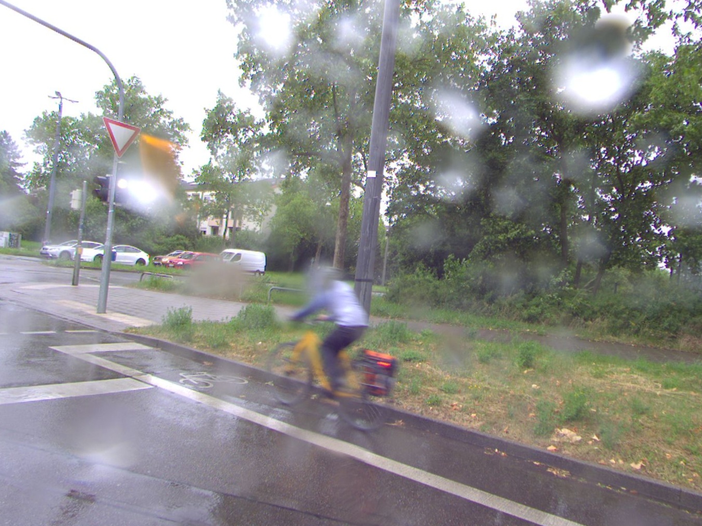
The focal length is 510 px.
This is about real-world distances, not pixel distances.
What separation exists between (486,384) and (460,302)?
1137cm

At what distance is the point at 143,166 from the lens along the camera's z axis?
42.3m

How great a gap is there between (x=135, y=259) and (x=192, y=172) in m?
19.3

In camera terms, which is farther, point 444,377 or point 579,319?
point 579,319

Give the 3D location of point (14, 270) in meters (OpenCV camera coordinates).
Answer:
(-12.82, 0.28, 20.60)

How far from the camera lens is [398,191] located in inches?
1200

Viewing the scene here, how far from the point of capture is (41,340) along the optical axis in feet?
25.7

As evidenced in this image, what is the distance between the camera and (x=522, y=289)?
1885 centimetres

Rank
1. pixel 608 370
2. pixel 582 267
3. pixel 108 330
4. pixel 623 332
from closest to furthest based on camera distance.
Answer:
pixel 608 370
pixel 108 330
pixel 623 332
pixel 582 267

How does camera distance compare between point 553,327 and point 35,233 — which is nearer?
point 553,327

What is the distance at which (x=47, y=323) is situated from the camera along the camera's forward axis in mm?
9487

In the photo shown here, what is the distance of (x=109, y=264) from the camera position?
27.9 metres

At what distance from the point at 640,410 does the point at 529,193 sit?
11577 mm

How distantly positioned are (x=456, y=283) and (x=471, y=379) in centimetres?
1261

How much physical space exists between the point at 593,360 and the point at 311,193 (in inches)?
2382

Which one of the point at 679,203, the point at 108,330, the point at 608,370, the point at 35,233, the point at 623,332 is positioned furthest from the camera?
the point at 35,233

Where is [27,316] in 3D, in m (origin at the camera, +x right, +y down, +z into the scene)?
(-6.10, 0.98, 10.15)

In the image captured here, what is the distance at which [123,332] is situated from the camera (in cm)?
936

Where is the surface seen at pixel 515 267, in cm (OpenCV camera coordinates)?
(622, 17, 1905)

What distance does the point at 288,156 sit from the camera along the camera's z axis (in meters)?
17.8

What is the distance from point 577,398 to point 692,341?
908 centimetres

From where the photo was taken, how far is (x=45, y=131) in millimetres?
40020

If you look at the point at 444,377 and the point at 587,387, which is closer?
the point at 587,387
